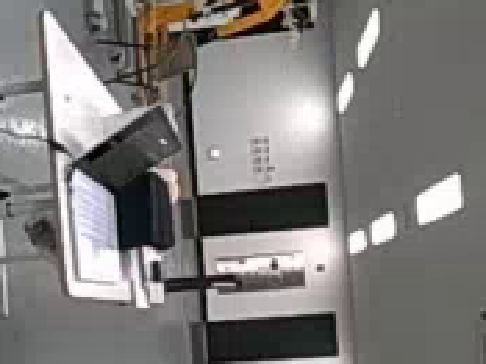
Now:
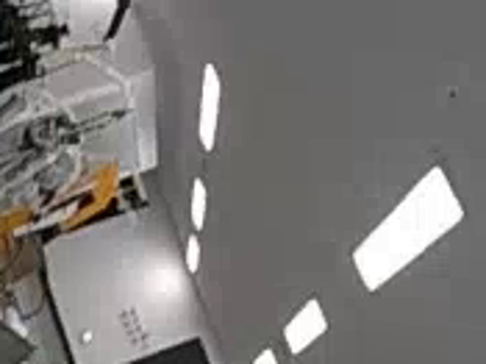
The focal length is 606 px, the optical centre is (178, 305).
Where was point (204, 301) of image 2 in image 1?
[342, 147]
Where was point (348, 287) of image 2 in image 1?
out of view
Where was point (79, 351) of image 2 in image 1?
[202, 166]
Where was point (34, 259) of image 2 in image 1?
[186, 61]
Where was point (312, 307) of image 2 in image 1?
[454, 181]
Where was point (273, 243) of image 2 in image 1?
[437, 102]
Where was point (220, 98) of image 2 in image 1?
out of view
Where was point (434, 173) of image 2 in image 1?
out of view
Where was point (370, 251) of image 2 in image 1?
out of view
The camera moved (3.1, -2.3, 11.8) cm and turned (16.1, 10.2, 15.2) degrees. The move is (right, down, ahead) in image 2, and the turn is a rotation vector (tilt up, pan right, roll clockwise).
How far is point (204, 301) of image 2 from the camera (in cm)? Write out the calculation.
In image 1: (342, 147)
Lens distortion: small
With the camera's turn undone = (342, 147) rotated by (-16.1, -10.2, -15.2) degrees = (205, 300)
Shift in x = 205 - 204 = 1 px, too small to triangulate
Estimated depth ≈ 919.7 cm
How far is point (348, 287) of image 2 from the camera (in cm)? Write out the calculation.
In image 1: out of view, so can't triangulate
Estimated depth ≈ 422.7 cm
